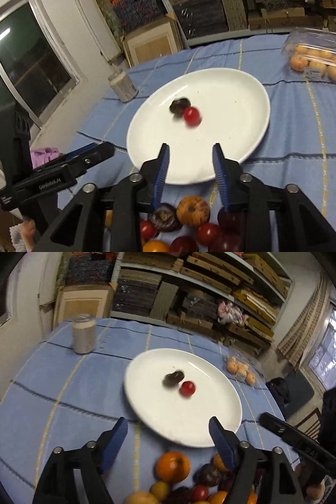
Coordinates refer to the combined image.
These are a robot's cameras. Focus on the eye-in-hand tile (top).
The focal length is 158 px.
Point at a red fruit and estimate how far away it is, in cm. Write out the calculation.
Pixel: (191, 115)
Edges: (187, 107), (197, 126)
Apparent size = √((197 - 187)² + (126 - 107)²) = 21 px
Actual size ≈ 3.7 cm
Depth = focal length · actual size / apparent size = 158 · 3.7 / 21 = 27.8 cm
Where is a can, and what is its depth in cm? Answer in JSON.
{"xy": [122, 86], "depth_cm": 42.6}
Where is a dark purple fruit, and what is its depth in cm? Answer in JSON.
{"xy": [179, 104], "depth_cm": 29.0}
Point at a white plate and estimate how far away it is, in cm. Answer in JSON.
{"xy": [239, 104], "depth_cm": 27.3}
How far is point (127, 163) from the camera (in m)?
0.28
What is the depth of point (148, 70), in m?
0.57
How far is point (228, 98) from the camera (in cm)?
29.6
